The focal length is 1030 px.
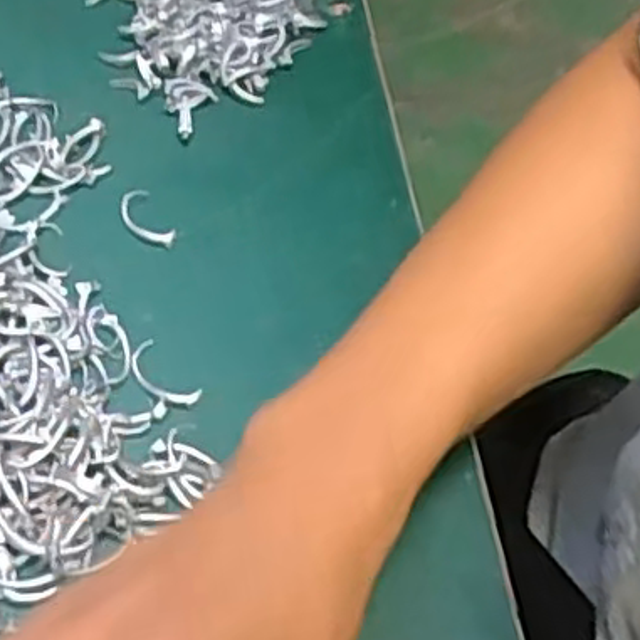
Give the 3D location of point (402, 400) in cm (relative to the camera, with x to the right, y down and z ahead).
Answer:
(2.1, 2.2, 28.0)

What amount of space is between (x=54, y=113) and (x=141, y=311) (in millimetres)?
111

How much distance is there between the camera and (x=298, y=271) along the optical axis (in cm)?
40.3

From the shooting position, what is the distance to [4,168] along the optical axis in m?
0.413

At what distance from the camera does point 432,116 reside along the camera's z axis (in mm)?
1514

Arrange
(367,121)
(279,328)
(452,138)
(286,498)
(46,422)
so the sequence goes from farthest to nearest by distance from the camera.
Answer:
(452,138) → (367,121) → (279,328) → (46,422) → (286,498)

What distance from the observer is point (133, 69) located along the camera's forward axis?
1.481ft

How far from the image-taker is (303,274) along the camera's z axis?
0.402 meters

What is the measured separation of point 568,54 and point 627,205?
4.522ft

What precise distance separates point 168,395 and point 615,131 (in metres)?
0.170

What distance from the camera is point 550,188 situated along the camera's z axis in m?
0.331

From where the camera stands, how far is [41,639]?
0.235 meters

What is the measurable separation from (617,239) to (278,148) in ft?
0.504

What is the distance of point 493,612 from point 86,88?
275 mm

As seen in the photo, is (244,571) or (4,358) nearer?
(244,571)

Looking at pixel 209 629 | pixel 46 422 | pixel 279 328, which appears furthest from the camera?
pixel 279 328

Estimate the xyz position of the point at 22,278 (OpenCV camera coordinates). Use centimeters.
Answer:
(-11.3, -1.6, 38.1)

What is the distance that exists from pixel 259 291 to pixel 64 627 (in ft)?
0.600

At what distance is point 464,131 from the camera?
154.3 centimetres

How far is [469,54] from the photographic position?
1.591 metres

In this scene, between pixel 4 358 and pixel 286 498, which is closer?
pixel 286 498

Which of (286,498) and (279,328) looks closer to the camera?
(286,498)

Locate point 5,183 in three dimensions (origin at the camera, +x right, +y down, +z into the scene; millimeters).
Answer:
(-128, -56, 409)
